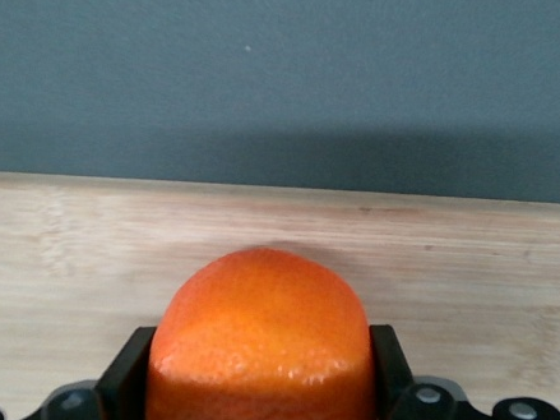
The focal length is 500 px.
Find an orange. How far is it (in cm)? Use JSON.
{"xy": [260, 387], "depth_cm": 12.4}
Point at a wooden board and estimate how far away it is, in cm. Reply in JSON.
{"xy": [22, 277], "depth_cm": 18.3}
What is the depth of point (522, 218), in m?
0.174
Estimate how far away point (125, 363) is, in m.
0.133
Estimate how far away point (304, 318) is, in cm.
13.3
